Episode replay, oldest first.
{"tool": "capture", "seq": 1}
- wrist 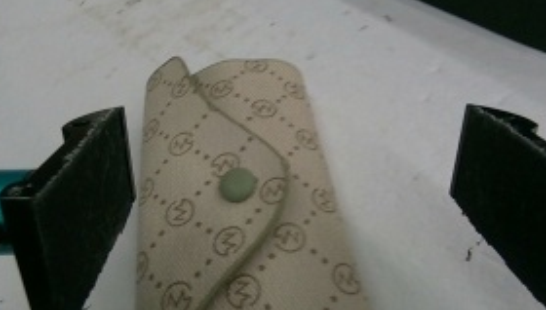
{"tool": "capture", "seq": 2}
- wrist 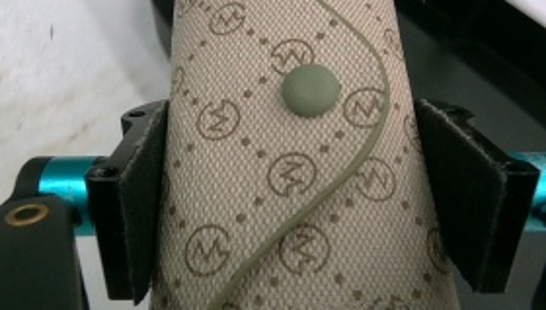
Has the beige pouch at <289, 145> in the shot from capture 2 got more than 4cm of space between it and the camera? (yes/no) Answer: Yes.
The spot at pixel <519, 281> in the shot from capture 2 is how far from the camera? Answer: About 18.1cm.
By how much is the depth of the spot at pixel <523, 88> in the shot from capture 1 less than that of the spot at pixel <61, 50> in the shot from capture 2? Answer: 4.7cm.
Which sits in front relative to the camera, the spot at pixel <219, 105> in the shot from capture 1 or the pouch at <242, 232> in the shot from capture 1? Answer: The pouch at <242, 232> in the shot from capture 1.
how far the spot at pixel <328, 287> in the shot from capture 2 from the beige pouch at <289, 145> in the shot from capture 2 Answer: About 2.9cm.
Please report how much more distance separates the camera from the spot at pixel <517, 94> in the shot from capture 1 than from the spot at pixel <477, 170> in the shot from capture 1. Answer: About 7.3cm.
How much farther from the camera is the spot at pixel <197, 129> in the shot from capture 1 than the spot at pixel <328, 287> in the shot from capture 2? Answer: 4.8cm.
